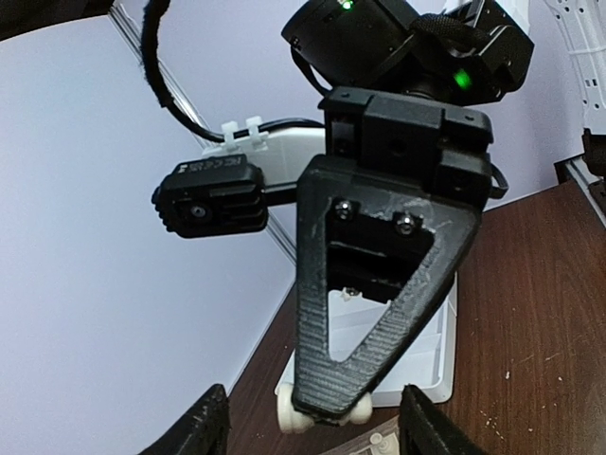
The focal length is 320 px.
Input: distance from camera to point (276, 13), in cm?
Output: 54.3 cm
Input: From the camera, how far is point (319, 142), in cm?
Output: 14.0 cm
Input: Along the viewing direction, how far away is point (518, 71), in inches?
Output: 5.8 in
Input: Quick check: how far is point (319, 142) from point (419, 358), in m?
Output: 0.364 m
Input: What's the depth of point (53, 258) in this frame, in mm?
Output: 436 mm
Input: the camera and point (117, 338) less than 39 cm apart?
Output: no
